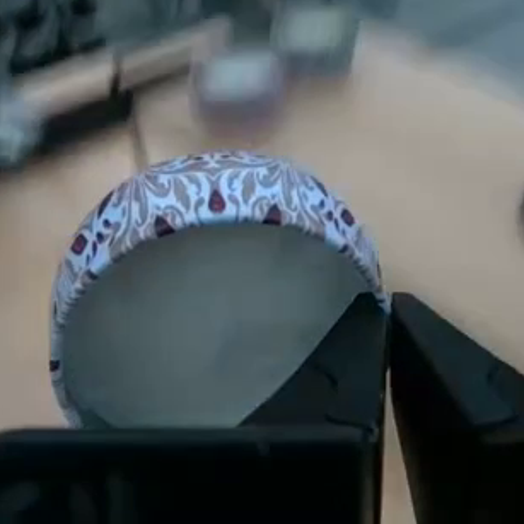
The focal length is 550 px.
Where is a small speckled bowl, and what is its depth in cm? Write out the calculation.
Position in the image: (219, 262)
Opposite edges: (56, 397), (328, 191)
Size in the image = √((328 − 56)² + (397 − 191)²) = 341 px
True size ≈ 5.9 cm
Depth = focal length × true size ÷ size in the image = 550 × 5.9 ÷ 341 = 9.5 cm
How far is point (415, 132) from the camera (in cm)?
34.2
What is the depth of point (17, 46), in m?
1.979
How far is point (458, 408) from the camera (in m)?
0.062
